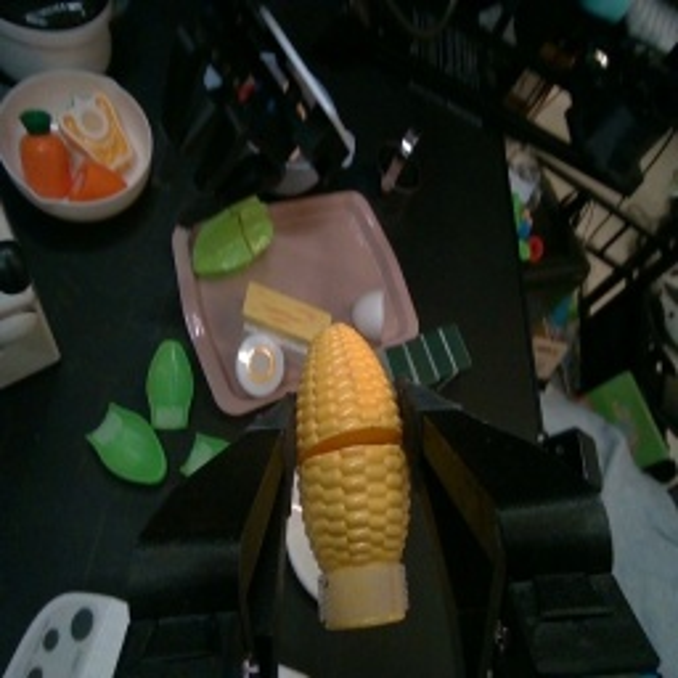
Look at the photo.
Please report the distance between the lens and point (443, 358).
Approx. 366 millimetres

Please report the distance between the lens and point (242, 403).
Approx. 321 millimetres

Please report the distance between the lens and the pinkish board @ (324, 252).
Approx. 398 millimetres

